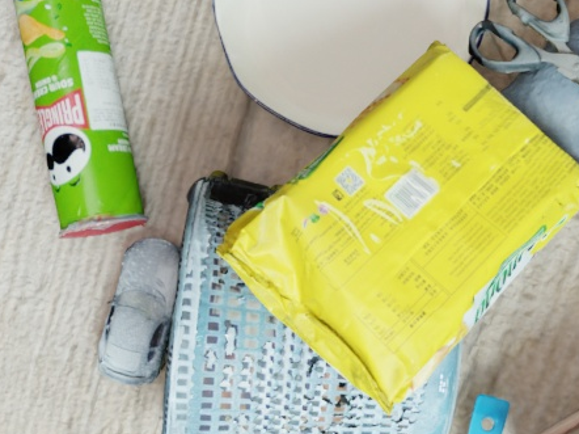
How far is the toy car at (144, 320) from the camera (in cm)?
96.5
